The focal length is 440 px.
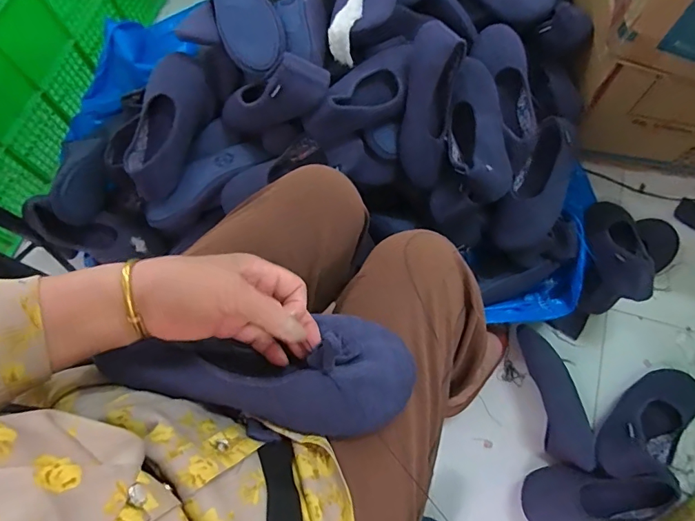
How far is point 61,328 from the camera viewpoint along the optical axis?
286 millimetres

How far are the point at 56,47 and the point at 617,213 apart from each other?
3.958 ft

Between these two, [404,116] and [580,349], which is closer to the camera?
[404,116]

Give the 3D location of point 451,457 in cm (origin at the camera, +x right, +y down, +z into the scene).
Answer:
(18.8, 35.7, 79.3)

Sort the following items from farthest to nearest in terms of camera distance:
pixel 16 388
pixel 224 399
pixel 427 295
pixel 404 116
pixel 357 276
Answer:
1. pixel 404 116
2. pixel 357 276
3. pixel 427 295
4. pixel 224 399
5. pixel 16 388

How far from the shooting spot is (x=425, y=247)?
41.7 cm

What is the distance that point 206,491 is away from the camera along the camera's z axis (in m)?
0.277

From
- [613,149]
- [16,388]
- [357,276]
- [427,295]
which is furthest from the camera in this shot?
[613,149]

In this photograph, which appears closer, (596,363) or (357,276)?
(357,276)

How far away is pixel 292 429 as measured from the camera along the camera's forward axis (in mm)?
350

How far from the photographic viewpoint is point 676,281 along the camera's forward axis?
34.83 inches

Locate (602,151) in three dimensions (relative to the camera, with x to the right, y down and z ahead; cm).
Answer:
(54.6, -23.4, 93.9)

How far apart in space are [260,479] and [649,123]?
0.910 m

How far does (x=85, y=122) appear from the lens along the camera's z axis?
3.261 feet

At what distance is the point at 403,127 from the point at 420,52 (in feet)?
0.394

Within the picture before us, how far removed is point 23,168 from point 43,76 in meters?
0.201

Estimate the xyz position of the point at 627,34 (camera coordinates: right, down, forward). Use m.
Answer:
(0.411, -0.332, 0.645)

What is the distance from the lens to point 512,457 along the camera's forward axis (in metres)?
0.784

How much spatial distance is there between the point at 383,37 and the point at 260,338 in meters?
0.645

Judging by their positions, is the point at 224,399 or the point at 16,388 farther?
the point at 224,399

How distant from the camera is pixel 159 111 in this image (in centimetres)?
76.6

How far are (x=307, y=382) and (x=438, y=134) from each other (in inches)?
21.71

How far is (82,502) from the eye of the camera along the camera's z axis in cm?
19.1
